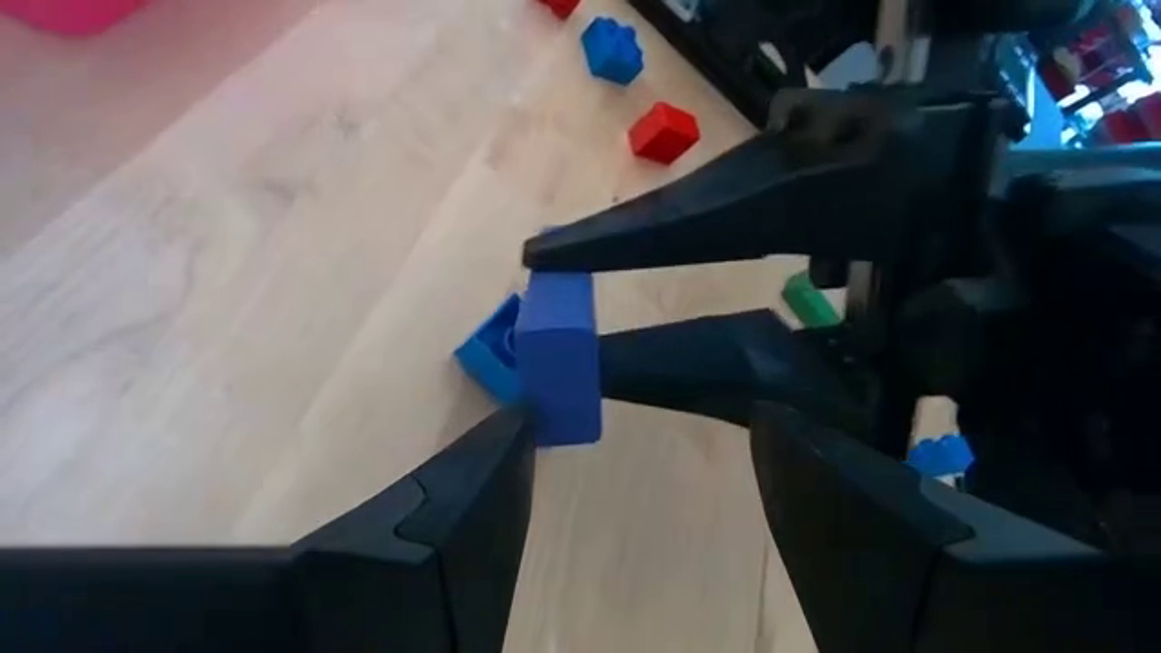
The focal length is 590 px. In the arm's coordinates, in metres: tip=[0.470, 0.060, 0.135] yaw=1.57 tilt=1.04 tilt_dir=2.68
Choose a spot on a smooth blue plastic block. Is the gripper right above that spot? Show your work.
Smooth blue plastic block: at (561, 356)
Where the gripper would land: (380, 545)
Gap right in the image ≈ -0.017 m (measured parallel to the ground, though from here the point appears right of the landing spot)
Gap up in the image ≈ 0.011 m
Image right, in the arm's axes = (cos(yaw), sin(yaw)) = (cos(1.57), sin(1.57)) = (0.001, 1.000)
Image up, in the arm's axes = (-sin(yaw), cos(yaw)) = (-1.000, 0.001)
Move = gap right × image right + gap up × image up = -0.017 × (0.001, 1.000) + 0.011 × (-1.000, 0.001) = (-0.011, -0.017) m
New position = tip + move = (0.470, 0.060) + (-0.011, -0.017) = (0.459, 0.043) m
Length of the move = √((-0.011)² + (-0.017)²) = 0.02025 m
Lined up (within 0.02 m)? 0.02025 ≥ 0.02, so no
